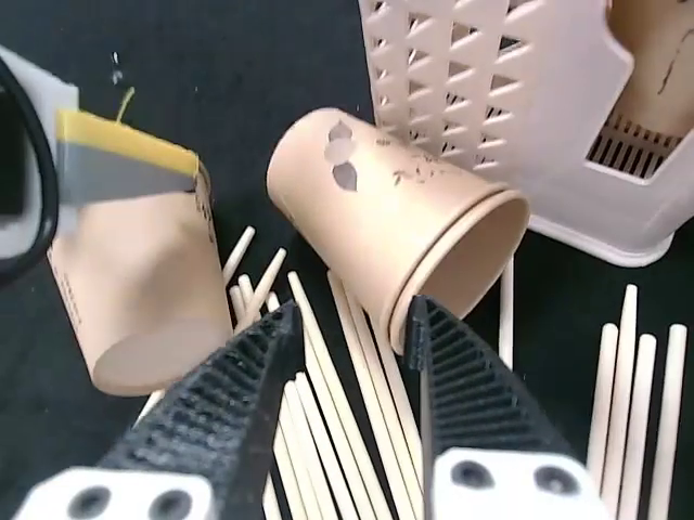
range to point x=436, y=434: 3.5 in
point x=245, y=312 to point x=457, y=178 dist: 4.7 in
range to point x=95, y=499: 2.9 in
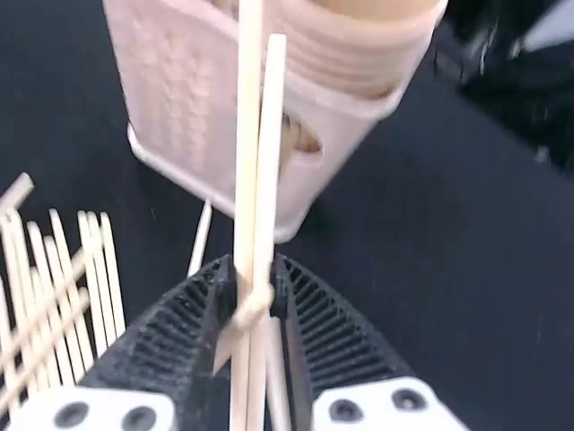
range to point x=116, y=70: 13.1 in
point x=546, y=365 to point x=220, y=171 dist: 11.2 in
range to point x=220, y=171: 10.8 in
